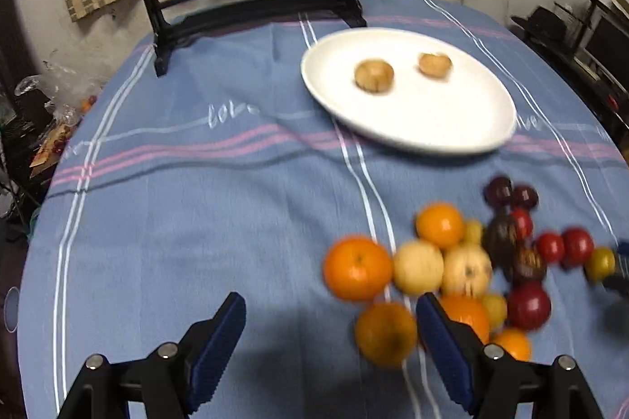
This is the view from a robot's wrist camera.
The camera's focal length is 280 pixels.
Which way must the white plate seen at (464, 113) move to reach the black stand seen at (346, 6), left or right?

left

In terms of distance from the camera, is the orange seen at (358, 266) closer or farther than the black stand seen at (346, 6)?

closer

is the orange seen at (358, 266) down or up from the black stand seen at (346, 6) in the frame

down

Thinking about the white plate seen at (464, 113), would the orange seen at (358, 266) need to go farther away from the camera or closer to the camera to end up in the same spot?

farther

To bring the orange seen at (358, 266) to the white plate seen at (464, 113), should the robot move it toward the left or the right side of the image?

right

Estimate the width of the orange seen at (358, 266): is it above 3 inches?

no

